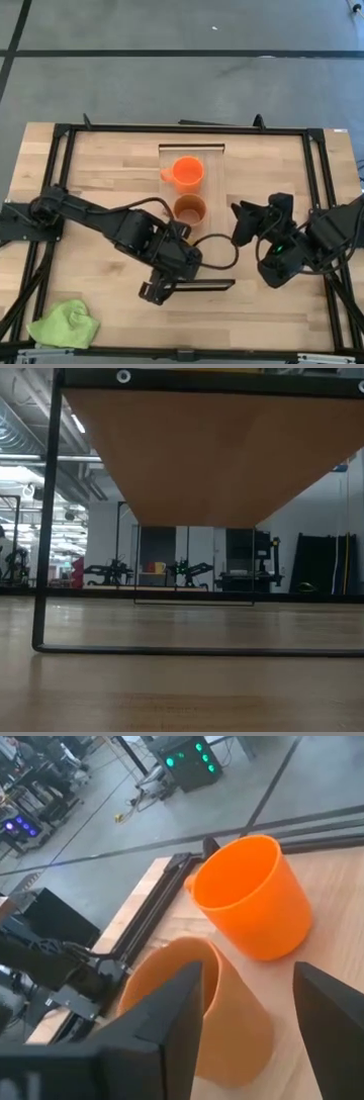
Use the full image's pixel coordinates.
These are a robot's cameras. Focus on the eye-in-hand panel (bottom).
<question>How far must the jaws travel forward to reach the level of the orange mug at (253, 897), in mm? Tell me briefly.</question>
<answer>The axial distance from the jaws to the orange mug at (253, 897) is 150 millimetres.</answer>
